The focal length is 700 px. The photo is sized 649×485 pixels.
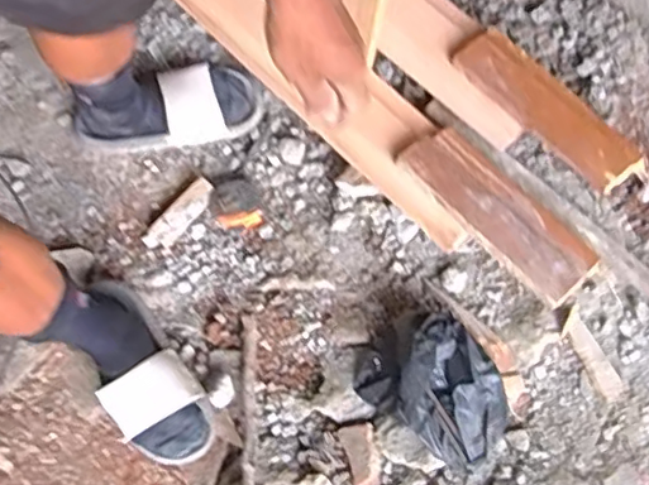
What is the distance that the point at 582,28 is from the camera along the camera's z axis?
99.6 cm

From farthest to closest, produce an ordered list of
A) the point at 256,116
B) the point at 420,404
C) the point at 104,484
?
1. the point at 256,116
2. the point at 104,484
3. the point at 420,404

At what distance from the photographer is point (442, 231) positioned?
89.0 cm

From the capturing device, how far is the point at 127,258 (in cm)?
103.3

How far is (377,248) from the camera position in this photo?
0.96m

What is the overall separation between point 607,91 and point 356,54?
58.7cm

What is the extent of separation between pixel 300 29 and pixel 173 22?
67.2cm

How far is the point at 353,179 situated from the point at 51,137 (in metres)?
0.47

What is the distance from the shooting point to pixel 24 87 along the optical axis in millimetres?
1122

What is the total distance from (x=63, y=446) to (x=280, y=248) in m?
0.38

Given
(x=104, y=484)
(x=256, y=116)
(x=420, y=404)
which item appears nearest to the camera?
(x=420, y=404)

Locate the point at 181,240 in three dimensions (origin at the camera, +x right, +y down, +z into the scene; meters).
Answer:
(-0.202, -0.001, 1.034)

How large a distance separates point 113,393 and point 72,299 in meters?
0.16

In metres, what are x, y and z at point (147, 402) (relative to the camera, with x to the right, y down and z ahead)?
(-0.219, 0.200, 0.895)

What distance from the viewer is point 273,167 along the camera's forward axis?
3.389 ft

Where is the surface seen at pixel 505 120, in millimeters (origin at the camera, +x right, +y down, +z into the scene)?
(239, -161, 920)

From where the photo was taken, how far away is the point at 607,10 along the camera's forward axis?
97.2 centimetres

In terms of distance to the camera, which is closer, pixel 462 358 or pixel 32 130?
pixel 462 358

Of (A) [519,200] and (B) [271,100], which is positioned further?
(B) [271,100]

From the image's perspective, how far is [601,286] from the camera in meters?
0.90

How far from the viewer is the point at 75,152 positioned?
1088 mm

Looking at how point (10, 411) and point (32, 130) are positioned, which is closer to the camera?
point (10, 411)

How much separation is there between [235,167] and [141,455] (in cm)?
41.9
